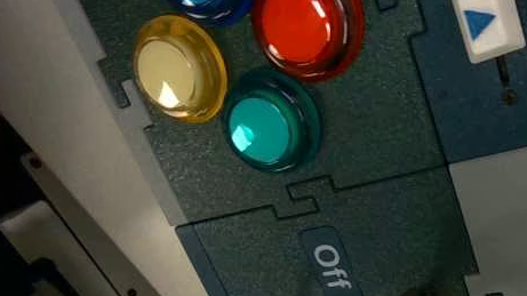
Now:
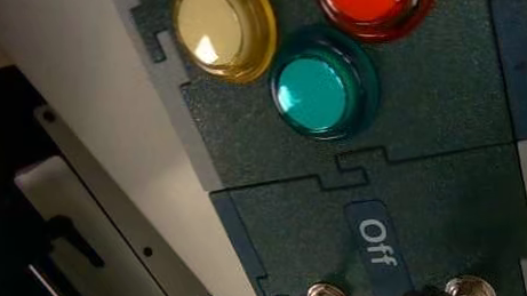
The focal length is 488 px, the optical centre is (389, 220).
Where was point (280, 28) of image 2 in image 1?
[230, 72]
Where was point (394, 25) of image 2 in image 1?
[329, 65]
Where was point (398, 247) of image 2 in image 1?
[351, 270]
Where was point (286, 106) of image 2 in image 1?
[238, 142]
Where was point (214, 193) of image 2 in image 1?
[179, 227]
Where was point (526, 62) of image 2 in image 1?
[447, 92]
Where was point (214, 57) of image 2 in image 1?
[173, 101]
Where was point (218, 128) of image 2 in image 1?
[180, 166]
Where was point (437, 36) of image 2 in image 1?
[367, 72]
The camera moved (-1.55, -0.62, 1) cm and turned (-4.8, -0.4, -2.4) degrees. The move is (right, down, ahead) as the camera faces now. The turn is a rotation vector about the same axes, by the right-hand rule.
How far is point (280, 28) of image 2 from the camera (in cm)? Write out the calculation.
Same point in image 1: (230, 72)
Lens distortion: small
With the camera's turn undone = (230, 72) rotated by (4.8, 0.4, 2.4) degrees = (236, 20)
Parallax in x = 236 - 280 = -44 px
Pixels from centre = 236 - 389 = -153 px
Depth = (focal length * move right - pixels from centre * move ahead) / parallax = (488 * (-1.55) - (-153) * 1) / (-44) = (-756.4 - (-153)) / (-44) = -603.4 / (-44) = 13.7 cm
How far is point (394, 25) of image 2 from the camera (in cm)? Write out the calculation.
Same point in image 1: (329, 65)
Lens distortion: small
With the camera's turn undone = (329, 65) rotated by (4.8, 0.4, 2.4) degrees = (338, 16)
Parallax in x = 338 - 394 = -56 px
Pixels from centre = 338 - 389 = -51 px
Depth = (focal length * move right - pixels from centre * move ahead) / parallax = (488 * (-1.55) - (-51) * 1) / (-56) = (-756.4 - (-51)) / (-56) = -705.4 / (-56) = 12.6 cm
